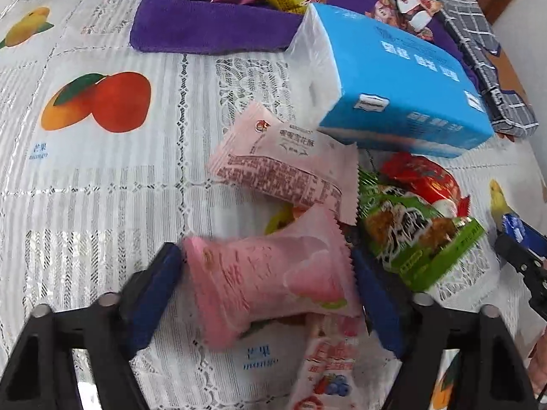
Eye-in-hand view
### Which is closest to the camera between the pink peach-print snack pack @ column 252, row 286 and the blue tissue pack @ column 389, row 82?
The pink peach-print snack pack, I think.

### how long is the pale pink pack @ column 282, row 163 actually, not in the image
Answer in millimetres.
About 77 mm, I think.

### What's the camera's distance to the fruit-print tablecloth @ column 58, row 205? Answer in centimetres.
It's about 11.1 cm away.

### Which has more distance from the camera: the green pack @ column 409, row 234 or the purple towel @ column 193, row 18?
The purple towel lies farther out.

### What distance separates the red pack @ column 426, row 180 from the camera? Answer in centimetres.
Close to 13.9 cm.

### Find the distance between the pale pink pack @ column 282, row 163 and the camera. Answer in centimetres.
Around 13.2 cm.

